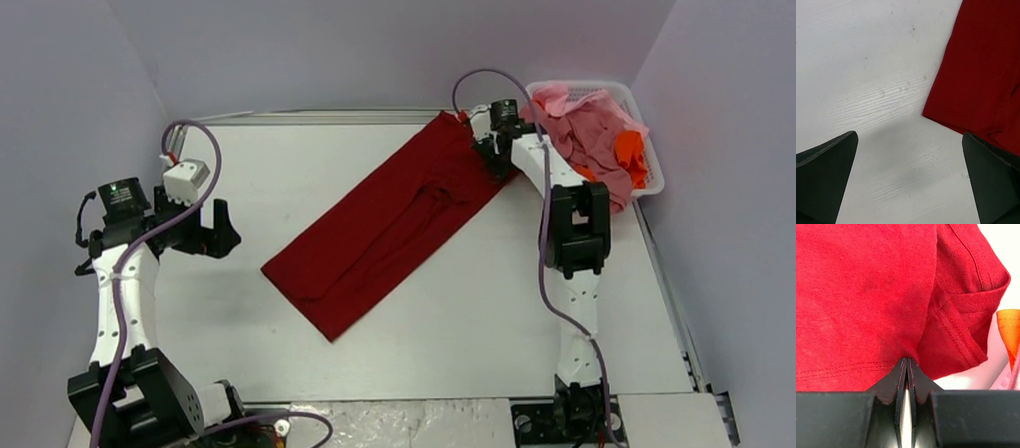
The depth of the spot at pixel [970, 168] is 125 mm.
Measured from the camera, the large dark red cloth t-shirt near [1002, 70] is 323 mm away.
A straight line from the large dark red cloth t-shirt near [1002, 70] to the spot at pixel [849, 185] would be 333 mm long.
The distance from the camera to the spot at pixel [981, 211] is 105 mm.
Measured in 3D, the distance from the spot at pixel [970, 168] to the spot at pixel [914, 40] is 255 mm.
The depth of the spot at pixel [905, 99] is 313 mm.
